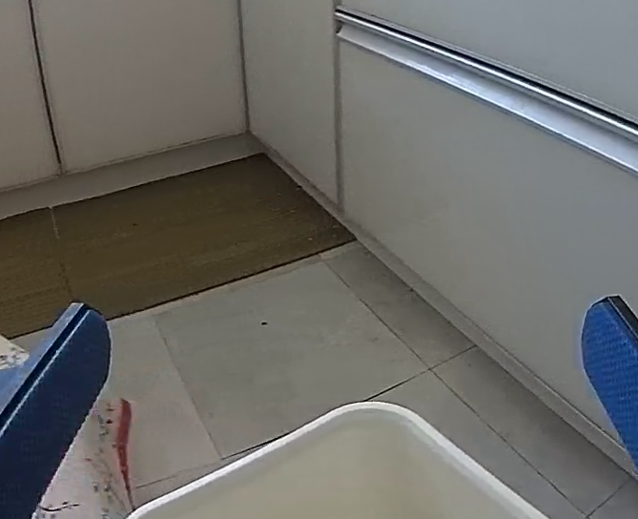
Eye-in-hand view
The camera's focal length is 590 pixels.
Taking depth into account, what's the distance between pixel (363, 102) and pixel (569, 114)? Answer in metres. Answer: 0.355 metres
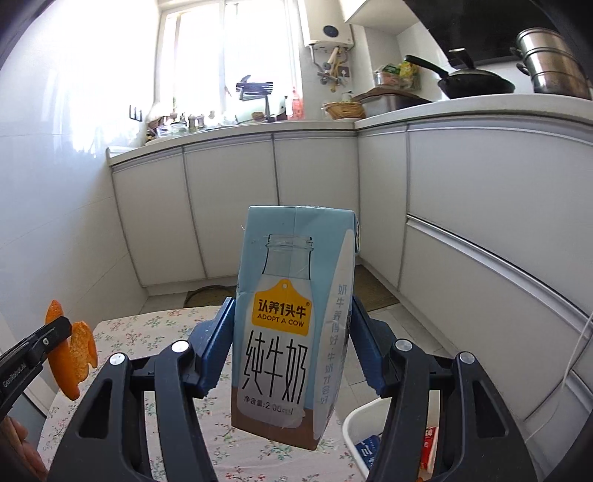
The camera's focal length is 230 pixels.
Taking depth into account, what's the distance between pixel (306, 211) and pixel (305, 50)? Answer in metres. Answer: 1.754 metres
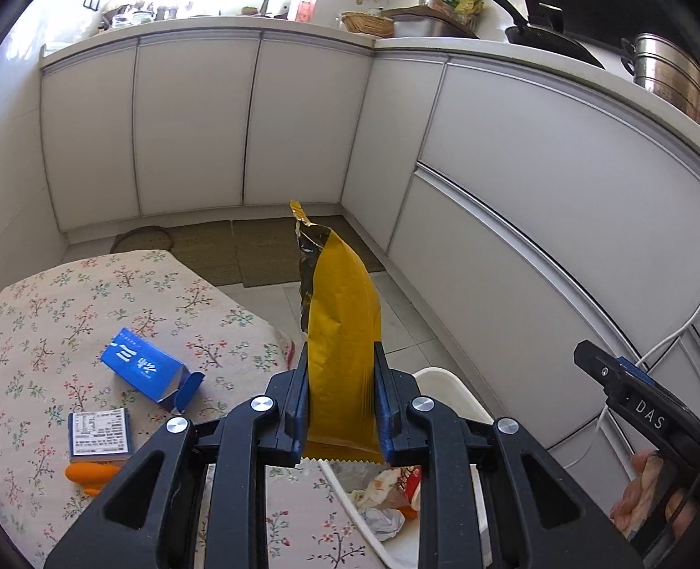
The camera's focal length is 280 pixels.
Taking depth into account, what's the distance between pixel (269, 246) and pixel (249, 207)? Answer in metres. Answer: 0.197 metres
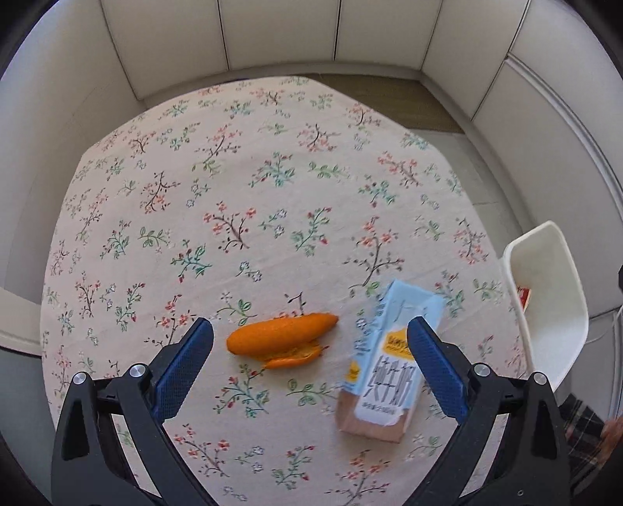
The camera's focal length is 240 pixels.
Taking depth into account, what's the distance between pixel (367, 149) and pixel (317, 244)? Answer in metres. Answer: 0.142 metres
